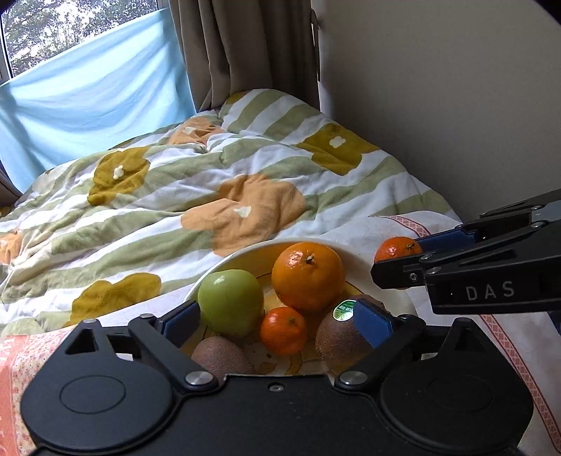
From the camera, how far is pixel (383, 101)?
(A) 407 millimeters
(B) 203 millimeters
(C) 1638 millimeters
(D) 816 millimeters
D
What's the depth of pixel (380, 371) in this frame?
(A) 128 millimeters
(B) 31 millimeters
(C) 15 millimeters
(D) 63 millimeters
D
Is the camera closer to pixel (189, 317) than to pixel (176, 386)?
(A) No
(B) Yes
A
the depth at pixel (194, 94)?
(A) 235 millimeters
(B) 114 millimeters
(C) 484 millimeters
(D) 997 millimeters
D
